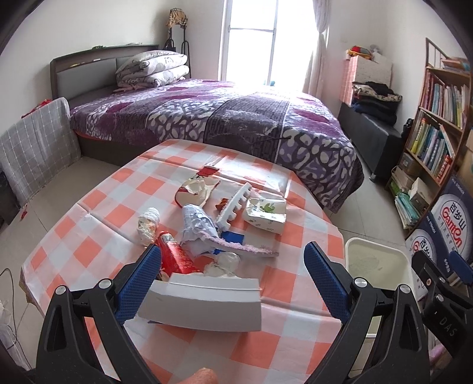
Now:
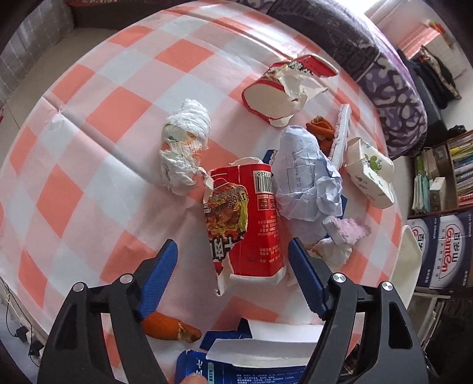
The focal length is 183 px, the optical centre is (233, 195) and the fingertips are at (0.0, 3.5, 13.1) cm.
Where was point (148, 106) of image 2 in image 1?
[134, 212]
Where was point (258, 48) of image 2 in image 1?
[189, 171]
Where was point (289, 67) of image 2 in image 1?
[191, 178]
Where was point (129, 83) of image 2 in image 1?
[124, 202]
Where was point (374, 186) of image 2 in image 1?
[263, 220]
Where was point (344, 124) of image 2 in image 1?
[236, 195]
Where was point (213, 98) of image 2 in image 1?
[163, 205]
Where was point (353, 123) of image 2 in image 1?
[255, 192]
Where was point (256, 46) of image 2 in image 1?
[187, 171]
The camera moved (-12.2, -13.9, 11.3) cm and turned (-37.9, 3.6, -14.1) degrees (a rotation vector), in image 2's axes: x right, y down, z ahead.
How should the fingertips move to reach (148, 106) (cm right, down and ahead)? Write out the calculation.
Match in image 1: (134, 212)
Lens distortion: too large to triangulate
Depth by eye ≈ 15.4 cm
Right of the camera ≈ -8.5 cm
Down from the camera ≈ -9.0 cm
From the fingertips = (right, down, depth) - fingertips = (-8.5, -9.0, 15.4) - (0.0, 3.5, 13.1) = (-8.5, -12.5, 2.3) cm
Is that point where the fingertips would close? no
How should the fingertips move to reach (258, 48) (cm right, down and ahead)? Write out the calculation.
Match in image 1: (189, 171)
Lens distortion: too large to triangulate
Depth by eye ≈ 19.6 cm
Right of the camera ≈ 3.7 cm
Down from the camera ≈ -21.2 cm
From the fingertips = (right, down, depth) - fingertips = (3.7, -21.2, 19.6) - (0.0, 3.5, 13.1) = (3.7, -24.7, 6.5) cm
Is that point where the fingertips would close? no
